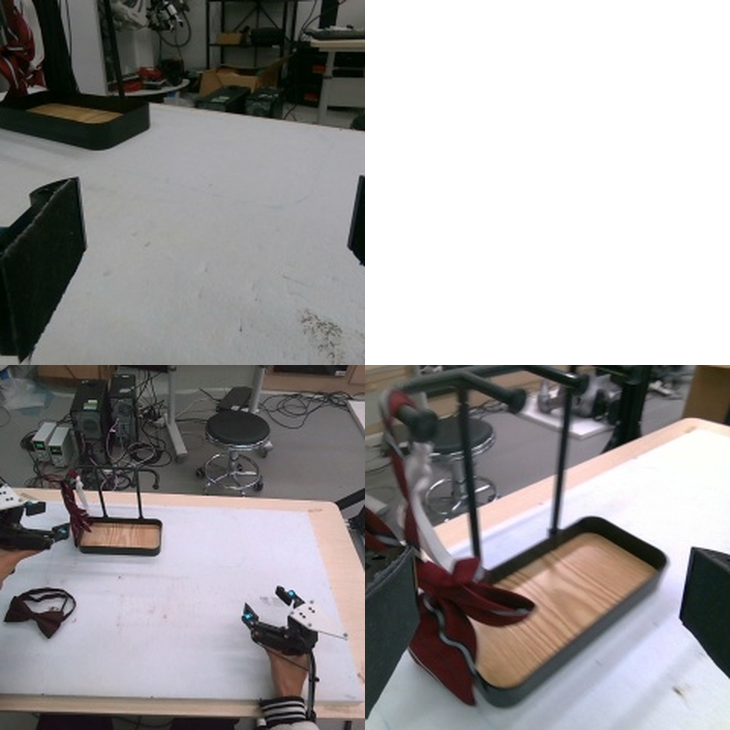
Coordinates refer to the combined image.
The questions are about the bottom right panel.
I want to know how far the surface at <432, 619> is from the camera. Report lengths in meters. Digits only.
0.203
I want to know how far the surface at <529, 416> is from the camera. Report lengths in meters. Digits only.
2.429
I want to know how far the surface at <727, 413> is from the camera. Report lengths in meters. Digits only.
2.034
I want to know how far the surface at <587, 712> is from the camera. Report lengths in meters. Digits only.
0.227
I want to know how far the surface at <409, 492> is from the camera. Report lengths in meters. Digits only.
0.158
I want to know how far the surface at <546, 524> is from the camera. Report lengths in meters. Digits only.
0.393
